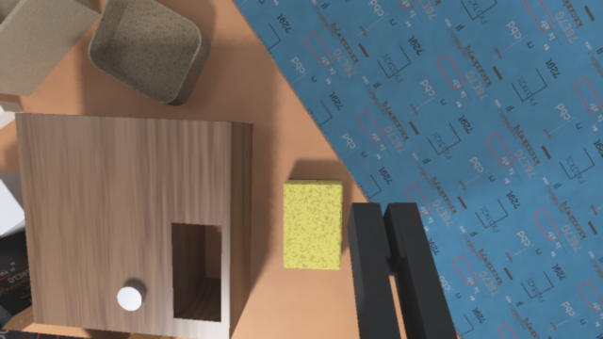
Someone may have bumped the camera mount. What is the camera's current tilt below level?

approximately 81°

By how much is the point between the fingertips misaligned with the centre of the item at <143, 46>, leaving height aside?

approximately 25 cm

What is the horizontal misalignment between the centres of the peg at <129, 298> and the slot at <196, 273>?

approximately 7 cm

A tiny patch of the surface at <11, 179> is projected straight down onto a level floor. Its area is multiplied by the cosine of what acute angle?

approximately 90°

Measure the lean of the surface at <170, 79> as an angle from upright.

approximately 90°

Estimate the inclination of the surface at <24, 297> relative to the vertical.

approximately 0°

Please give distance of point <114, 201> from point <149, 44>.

approximately 18 cm

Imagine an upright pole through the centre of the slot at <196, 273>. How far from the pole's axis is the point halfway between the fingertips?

approximately 18 cm

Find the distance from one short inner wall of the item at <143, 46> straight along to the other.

approximately 11 cm

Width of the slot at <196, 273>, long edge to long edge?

approximately 5 cm

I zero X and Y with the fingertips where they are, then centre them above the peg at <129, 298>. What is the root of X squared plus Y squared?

approximately 25 cm

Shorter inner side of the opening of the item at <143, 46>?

approximately 9 cm

